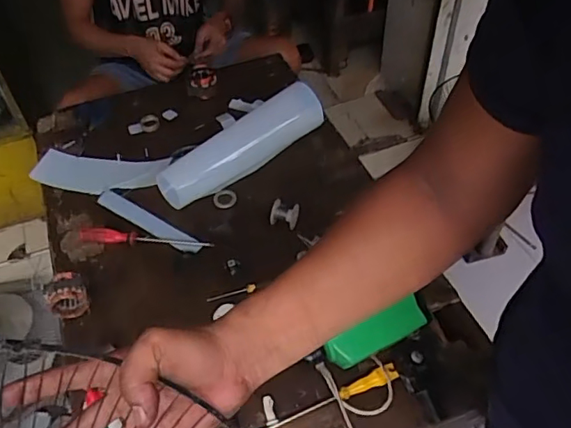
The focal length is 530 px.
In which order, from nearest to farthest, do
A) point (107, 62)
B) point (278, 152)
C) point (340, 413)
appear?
point (340, 413)
point (278, 152)
point (107, 62)

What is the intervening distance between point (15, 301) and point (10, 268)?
0.385ft

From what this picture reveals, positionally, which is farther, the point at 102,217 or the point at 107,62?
the point at 107,62

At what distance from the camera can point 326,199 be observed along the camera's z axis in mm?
1070

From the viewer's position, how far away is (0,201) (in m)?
1.658

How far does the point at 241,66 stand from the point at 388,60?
910 mm

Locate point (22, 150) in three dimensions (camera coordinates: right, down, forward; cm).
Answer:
(-77.5, -18.6, 155.0)

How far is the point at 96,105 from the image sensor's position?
1.296m

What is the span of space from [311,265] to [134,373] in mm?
159

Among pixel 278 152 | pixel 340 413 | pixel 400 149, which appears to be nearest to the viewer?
pixel 340 413

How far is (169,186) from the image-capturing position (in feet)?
3.523

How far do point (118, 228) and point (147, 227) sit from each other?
56 millimetres

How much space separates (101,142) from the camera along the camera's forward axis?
1.218 metres

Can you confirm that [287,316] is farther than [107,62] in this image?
No

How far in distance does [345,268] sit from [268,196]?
2.099 ft

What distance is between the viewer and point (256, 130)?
3.689 ft

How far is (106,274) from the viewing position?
999mm

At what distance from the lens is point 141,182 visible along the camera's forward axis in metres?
1.118

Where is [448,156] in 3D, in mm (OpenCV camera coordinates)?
(128, -45, 421)

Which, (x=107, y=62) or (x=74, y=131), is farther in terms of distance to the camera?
(x=107, y=62)

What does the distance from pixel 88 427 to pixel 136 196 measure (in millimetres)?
726

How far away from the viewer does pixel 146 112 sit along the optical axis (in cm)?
126.5

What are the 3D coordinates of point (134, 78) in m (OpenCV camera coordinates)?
(-0.454, -0.407, 1.584)
